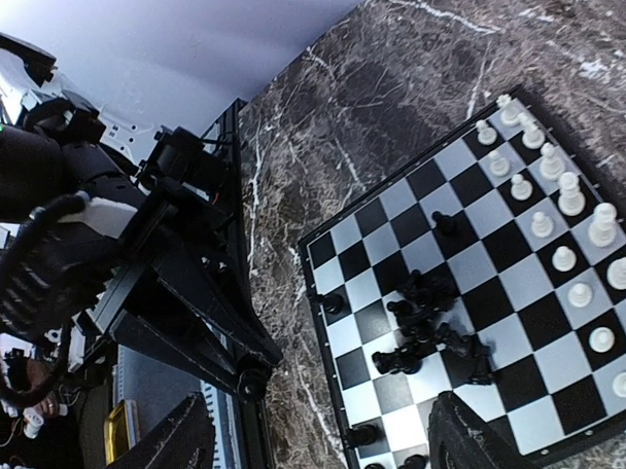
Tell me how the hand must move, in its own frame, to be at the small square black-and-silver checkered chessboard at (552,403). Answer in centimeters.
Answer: right by 15.0 cm / down by 8.8 cm / forward by 5.1 cm
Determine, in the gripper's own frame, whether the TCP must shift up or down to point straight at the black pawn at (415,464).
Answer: down
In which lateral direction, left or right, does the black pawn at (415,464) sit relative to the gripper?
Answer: right
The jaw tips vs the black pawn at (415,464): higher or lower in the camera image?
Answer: higher
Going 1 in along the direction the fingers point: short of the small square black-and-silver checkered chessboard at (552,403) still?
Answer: yes
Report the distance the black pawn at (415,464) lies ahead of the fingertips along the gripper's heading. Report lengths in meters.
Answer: 0.060 m
